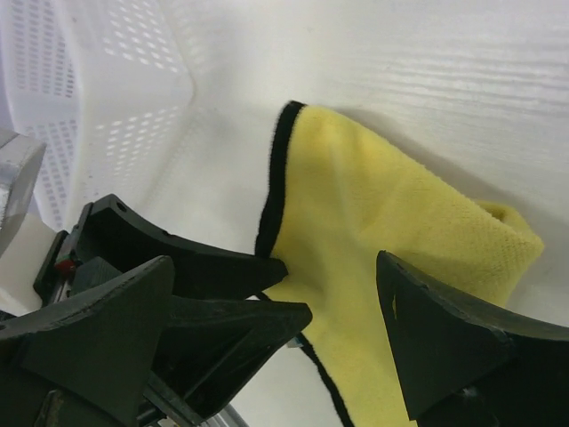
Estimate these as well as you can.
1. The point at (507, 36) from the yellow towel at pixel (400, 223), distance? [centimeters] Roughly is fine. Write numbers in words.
eight centimetres
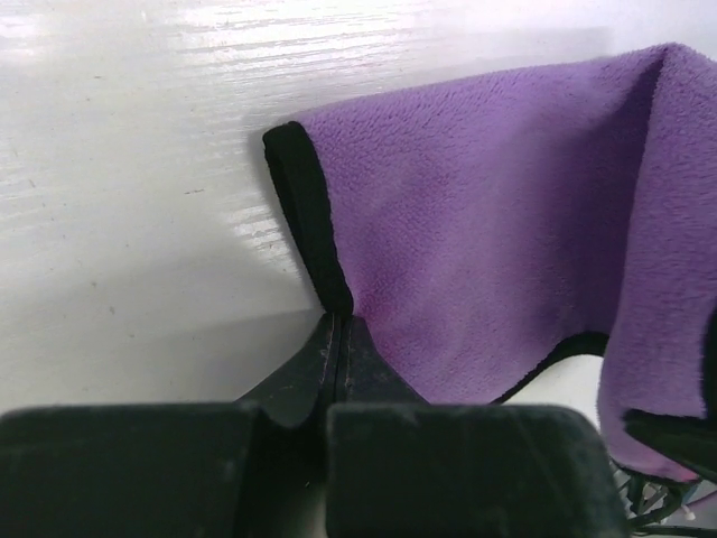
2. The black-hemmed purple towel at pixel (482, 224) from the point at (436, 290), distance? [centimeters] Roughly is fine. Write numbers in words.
three centimetres
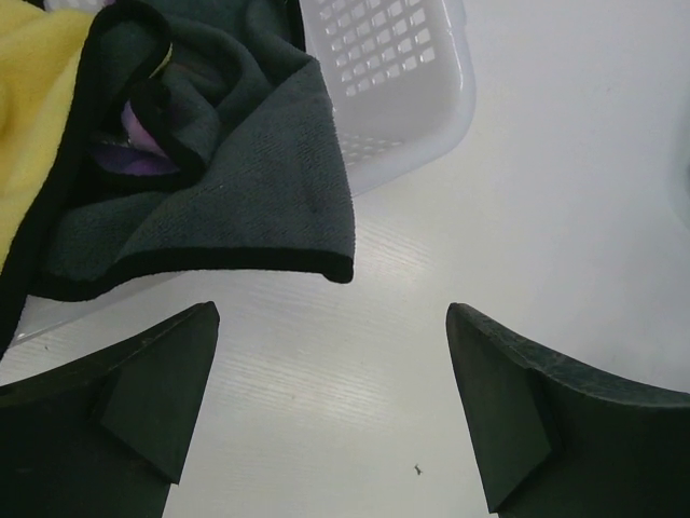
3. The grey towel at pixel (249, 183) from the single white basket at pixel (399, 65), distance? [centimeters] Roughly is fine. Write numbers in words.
fourteen centimetres
